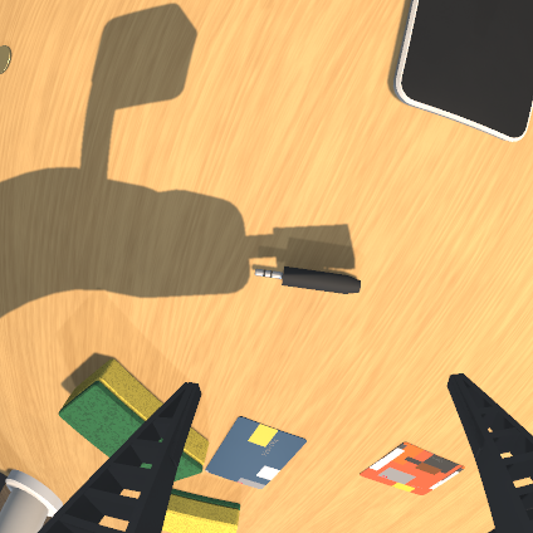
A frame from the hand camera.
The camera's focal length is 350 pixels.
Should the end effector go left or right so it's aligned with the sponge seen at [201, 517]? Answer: left
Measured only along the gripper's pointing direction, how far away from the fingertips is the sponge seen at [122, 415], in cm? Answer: 4.2
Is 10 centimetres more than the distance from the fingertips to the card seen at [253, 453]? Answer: No
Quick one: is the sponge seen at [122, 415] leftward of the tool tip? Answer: Yes
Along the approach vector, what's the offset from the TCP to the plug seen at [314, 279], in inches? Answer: 2.7
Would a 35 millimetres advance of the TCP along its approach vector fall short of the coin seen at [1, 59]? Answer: Yes
